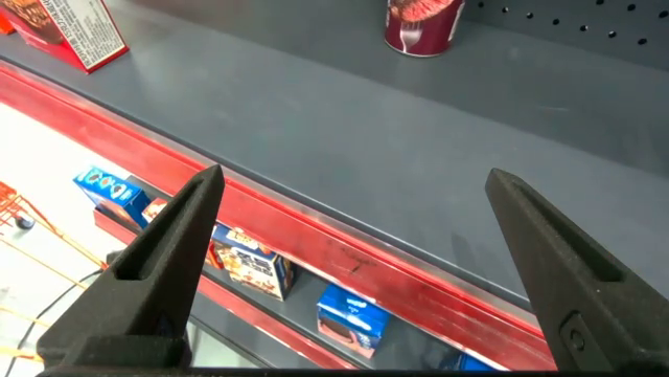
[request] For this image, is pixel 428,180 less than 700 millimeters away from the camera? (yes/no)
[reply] yes
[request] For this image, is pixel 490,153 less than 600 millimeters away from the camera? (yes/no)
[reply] yes
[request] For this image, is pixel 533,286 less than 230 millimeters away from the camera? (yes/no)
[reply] yes
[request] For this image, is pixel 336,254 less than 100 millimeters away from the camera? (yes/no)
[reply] no
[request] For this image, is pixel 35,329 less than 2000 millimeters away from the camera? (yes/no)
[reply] yes
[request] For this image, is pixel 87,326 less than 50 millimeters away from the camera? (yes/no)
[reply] no
